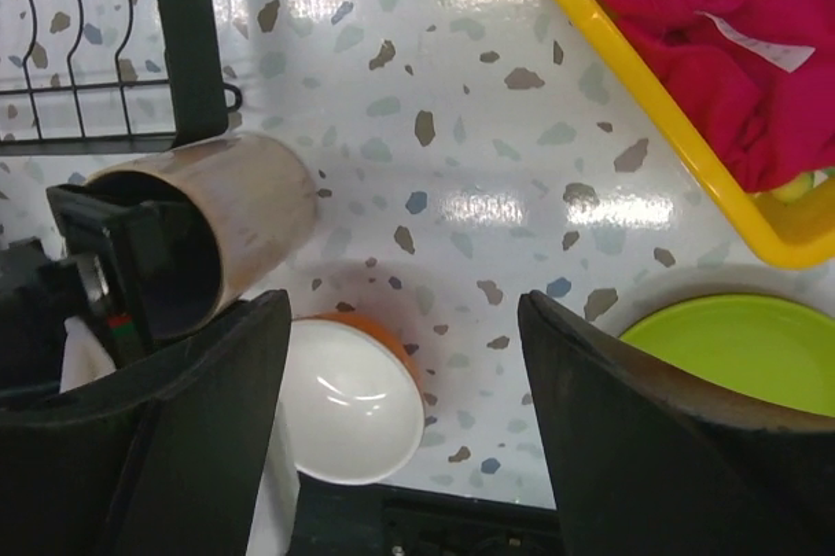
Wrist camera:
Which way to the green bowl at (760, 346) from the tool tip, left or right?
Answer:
Hmm, right.
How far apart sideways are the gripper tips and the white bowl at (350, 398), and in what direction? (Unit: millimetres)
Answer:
Close to 39 mm left.
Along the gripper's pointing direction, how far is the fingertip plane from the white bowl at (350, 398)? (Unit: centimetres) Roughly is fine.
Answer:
8 cm forward.
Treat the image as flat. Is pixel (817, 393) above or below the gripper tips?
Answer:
Pixel (817, 393) appears below the gripper tips in the image.
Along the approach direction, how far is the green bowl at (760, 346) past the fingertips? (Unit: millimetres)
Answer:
I'd say 60 mm.
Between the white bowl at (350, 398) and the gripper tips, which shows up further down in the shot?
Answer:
The white bowl at (350, 398) is further down in the shot.
